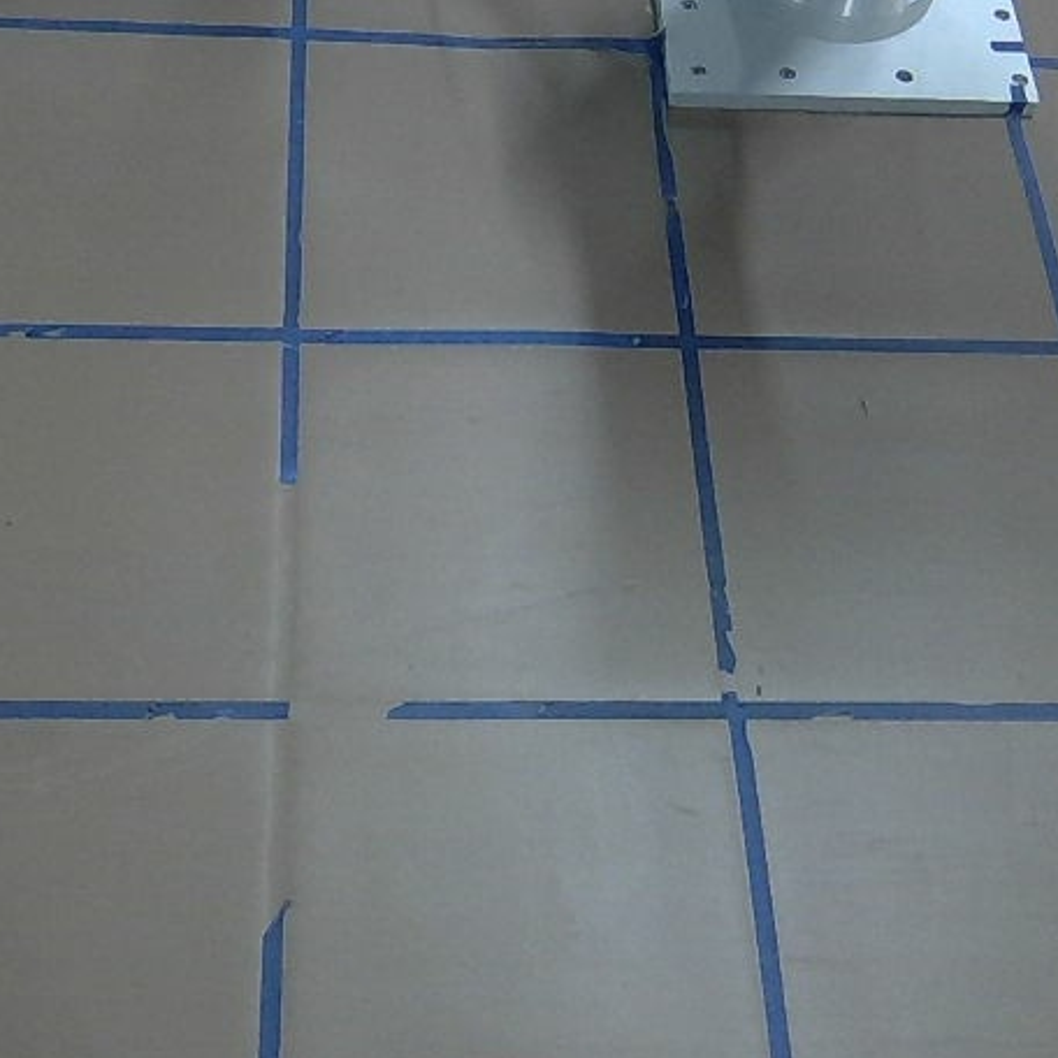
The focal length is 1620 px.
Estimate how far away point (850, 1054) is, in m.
0.778
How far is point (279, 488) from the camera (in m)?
0.915
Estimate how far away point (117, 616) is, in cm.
87.1
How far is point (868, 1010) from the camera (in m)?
0.794
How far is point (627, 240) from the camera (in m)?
1.022
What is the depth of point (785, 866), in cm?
82.4
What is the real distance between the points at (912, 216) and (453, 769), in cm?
48.2
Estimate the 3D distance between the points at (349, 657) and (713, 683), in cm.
19.7
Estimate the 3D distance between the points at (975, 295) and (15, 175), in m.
0.609
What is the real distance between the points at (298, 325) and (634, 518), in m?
0.233
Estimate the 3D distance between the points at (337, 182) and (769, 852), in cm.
48.7
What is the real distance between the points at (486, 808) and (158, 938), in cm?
17.6
